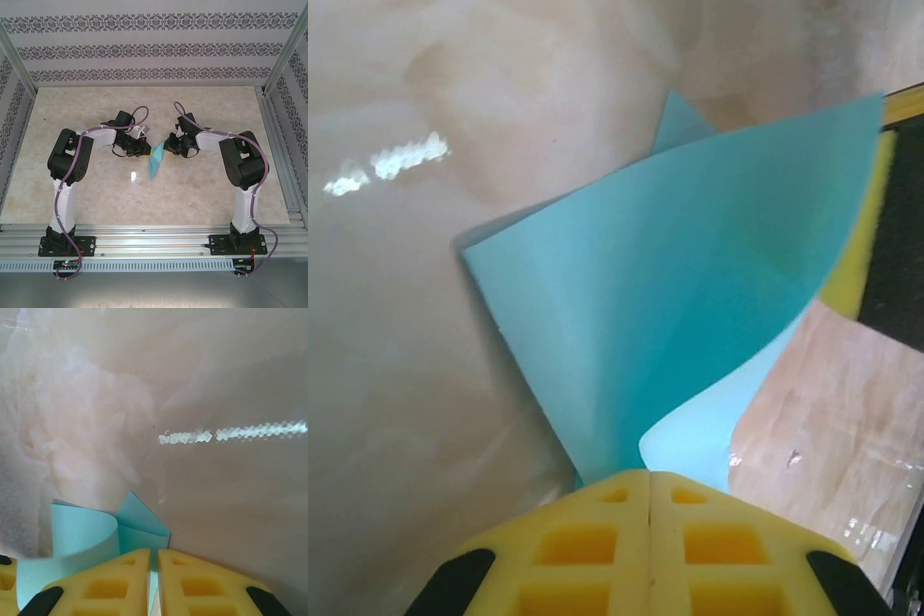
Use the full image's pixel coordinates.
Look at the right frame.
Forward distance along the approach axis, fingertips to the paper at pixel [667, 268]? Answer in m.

0.022 meters.

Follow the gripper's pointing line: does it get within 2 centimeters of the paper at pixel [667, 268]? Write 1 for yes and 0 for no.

0

